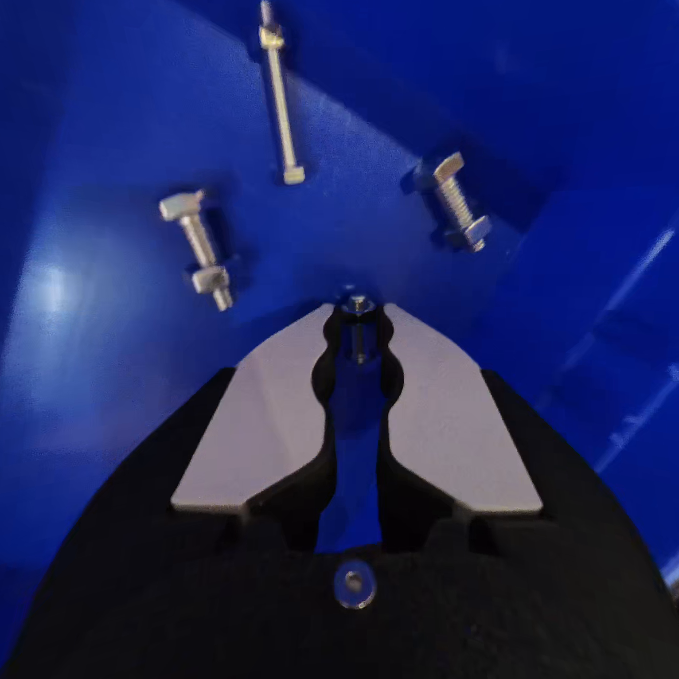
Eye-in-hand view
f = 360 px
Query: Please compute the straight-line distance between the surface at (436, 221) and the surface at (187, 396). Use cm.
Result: I get 12.2 centimetres.
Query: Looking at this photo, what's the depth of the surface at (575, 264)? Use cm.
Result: Roughly 12.3 centimetres.
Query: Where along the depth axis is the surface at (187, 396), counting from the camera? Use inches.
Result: Maybe 5.9 inches.
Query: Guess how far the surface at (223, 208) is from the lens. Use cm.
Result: 12.2 centimetres.
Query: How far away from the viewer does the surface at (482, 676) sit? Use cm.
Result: Close to 4.1 centimetres.
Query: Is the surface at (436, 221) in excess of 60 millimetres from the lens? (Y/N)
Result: Y
